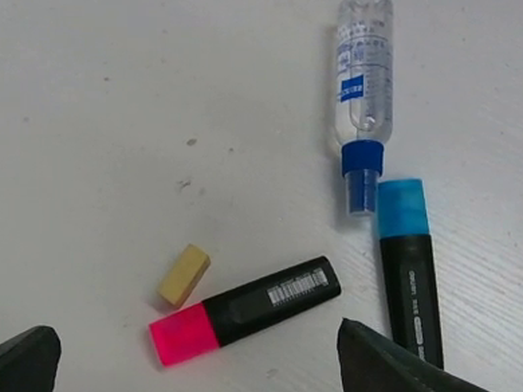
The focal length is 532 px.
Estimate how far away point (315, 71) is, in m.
0.32
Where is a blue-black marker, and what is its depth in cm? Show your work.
Position in the image: (412, 271)
Edge pixels: (383, 278), (435, 272)
Apparent size = √((435 - 383)² + (278 - 272)²) = 52 px
Real size ≈ 2.7 cm
Distance = focal length × real size / apparent size = 532 × 2.7 / 52 = 27.6 cm
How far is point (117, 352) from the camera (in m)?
0.30
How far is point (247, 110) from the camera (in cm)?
32.1
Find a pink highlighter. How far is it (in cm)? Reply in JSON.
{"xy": [247, 310], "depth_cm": 28.3}
